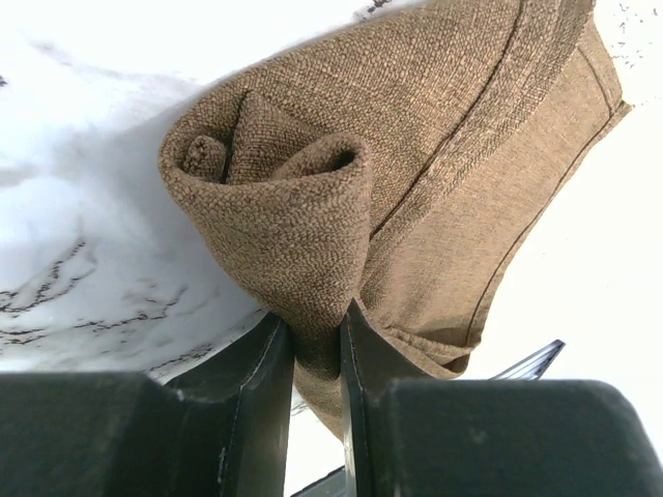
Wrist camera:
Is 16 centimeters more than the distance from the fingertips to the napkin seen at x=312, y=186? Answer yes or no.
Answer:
Yes.
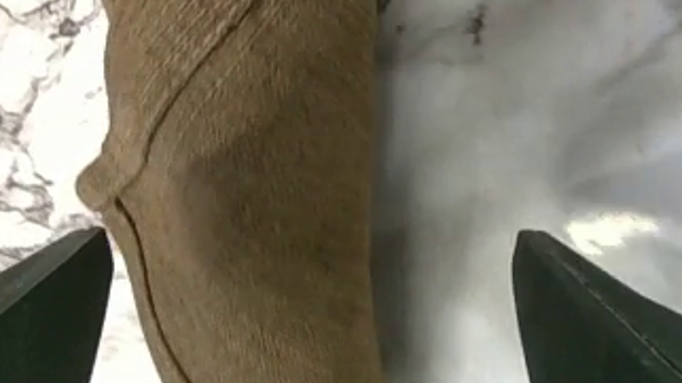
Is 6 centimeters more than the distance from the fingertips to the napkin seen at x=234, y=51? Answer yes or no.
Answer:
Yes.
